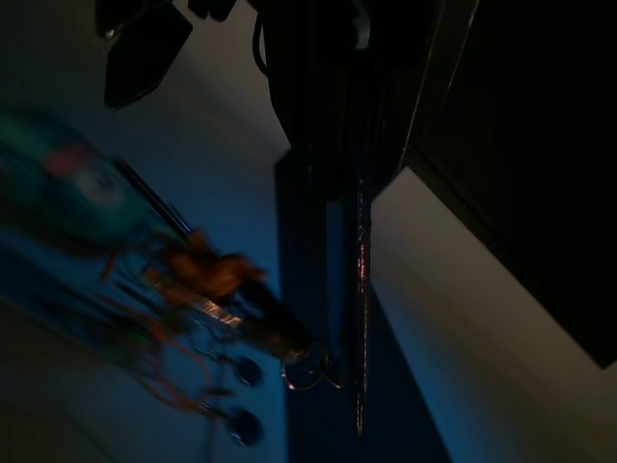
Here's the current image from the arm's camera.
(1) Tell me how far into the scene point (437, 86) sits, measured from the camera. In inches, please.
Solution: ~2.6 inches.
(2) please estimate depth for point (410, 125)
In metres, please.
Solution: ~0.072 metres.
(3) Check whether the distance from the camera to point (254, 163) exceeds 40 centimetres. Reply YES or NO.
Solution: YES.
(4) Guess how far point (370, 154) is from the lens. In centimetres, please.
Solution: ~7.5 centimetres.
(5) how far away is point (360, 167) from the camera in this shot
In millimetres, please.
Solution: ~75 millimetres.
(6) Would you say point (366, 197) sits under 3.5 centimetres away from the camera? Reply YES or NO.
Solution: NO.
